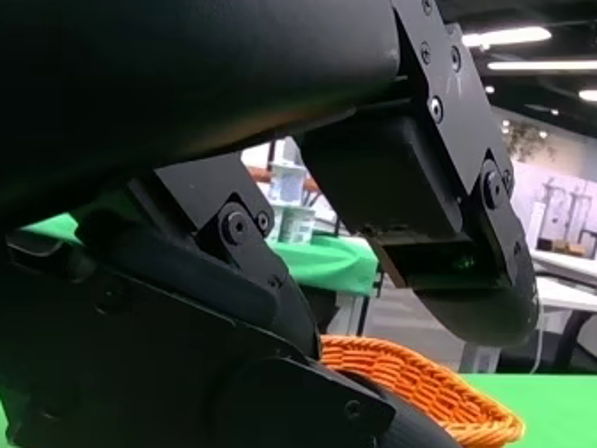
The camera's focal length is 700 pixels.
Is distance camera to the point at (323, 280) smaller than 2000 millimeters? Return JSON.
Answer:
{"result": true}
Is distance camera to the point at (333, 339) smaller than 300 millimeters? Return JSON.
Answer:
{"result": false}
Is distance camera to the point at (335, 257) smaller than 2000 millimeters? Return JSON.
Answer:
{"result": true}
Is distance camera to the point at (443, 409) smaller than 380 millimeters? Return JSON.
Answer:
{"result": false}
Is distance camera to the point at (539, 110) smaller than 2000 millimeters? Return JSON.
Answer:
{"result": false}
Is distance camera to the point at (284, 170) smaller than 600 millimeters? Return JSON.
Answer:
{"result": false}
